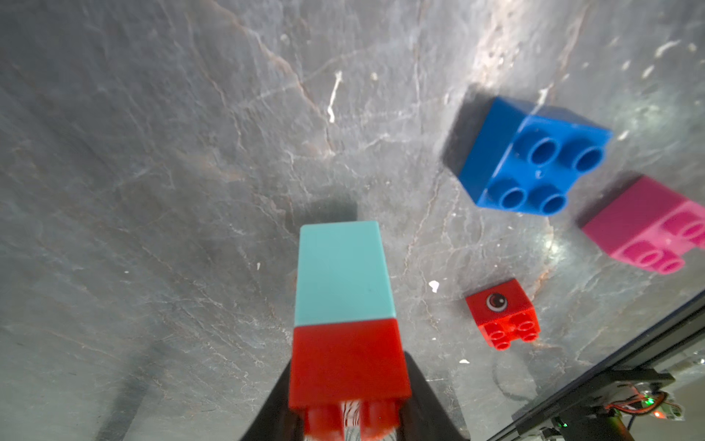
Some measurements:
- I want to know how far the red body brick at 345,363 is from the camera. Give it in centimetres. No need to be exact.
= 7
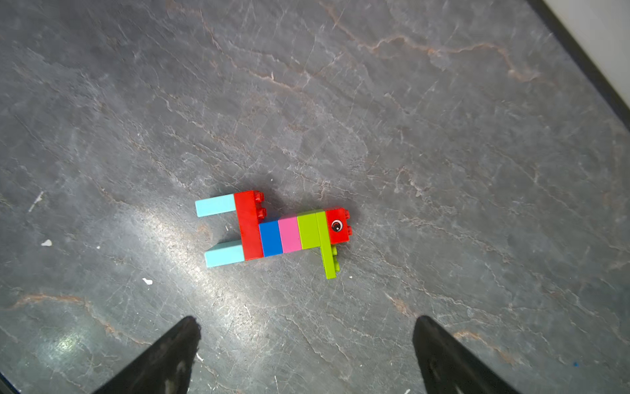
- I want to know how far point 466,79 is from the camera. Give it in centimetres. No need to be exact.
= 26
